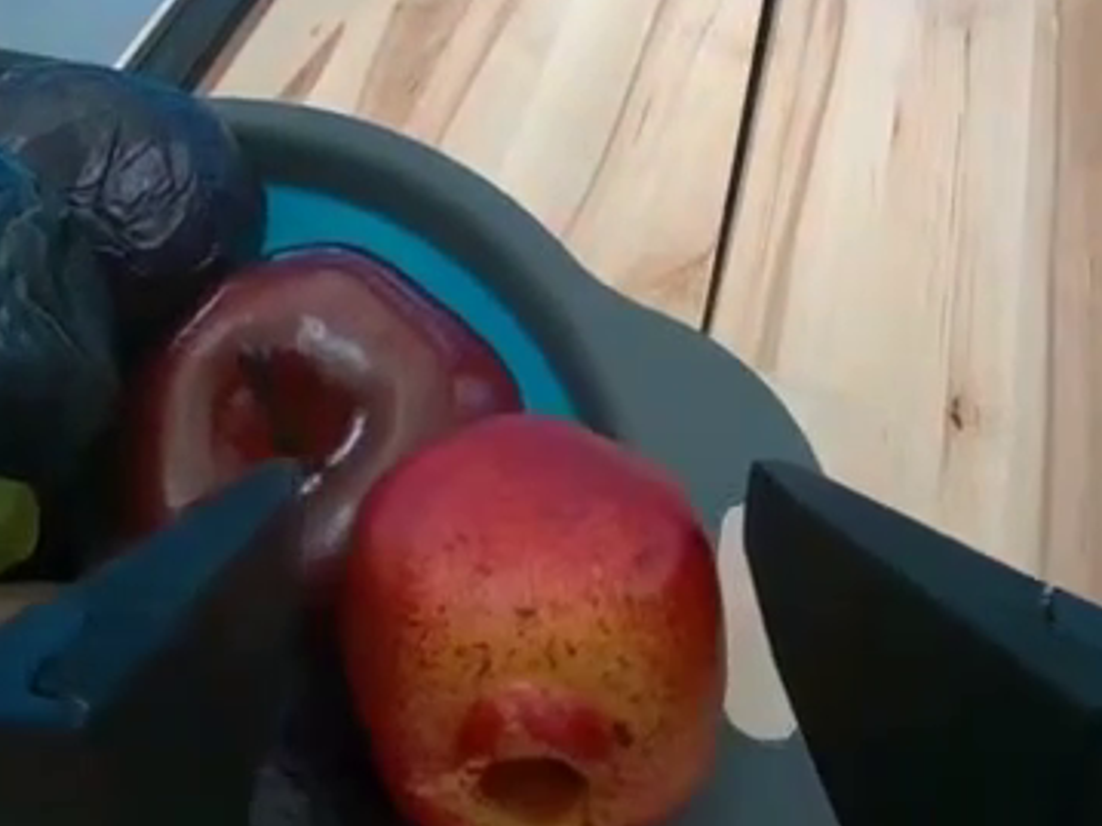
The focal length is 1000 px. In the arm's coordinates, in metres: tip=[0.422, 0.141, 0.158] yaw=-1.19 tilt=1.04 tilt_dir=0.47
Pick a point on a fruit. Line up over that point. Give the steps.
Fruit: pixel (529, 581)
Going straight down, the gripper lands at: (544, 507)
Offset right in the picture ~ -0.002 m
Offset up in the picture ~ -0.012 m
Picture right, in the arm's axes = (cos(yaw), sin(yaw)) = (cos(-1.19), sin(-1.19)) = (0.372, -0.928)
Picture up, in the arm's axes = (-sin(yaw), cos(yaw)) = (0.928, 0.372)
Move = offset right * picture right + offset up * picture up = -0.002 * (0.372, -0.928) + (-0.012) * (0.928, 0.372) = (-0.012, -0.003) m
Target = tip + move = (0.422, 0.141) + (-0.012, -0.003) = (0.410, 0.138) m
Distance to move = sqrt((-0.012)**2 + (-0.003)**2) = 0.012 m
Lined up to begin with (within 0.02 m)? 0.012 < 0.02, so yes
